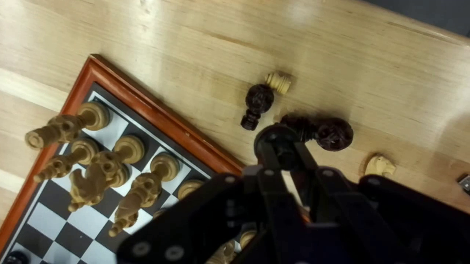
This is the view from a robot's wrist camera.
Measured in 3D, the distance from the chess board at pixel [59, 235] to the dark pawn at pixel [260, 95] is 30.3 centimeters.
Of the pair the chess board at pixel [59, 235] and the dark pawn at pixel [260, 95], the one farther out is the chess board.
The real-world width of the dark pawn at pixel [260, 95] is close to 2.0 centimeters.
